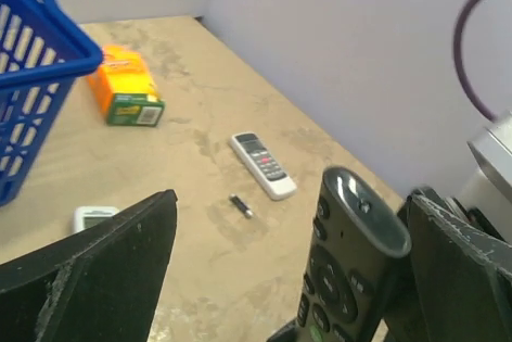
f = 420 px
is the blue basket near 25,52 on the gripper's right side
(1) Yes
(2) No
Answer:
2
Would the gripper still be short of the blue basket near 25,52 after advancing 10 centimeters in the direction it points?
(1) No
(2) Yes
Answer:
2
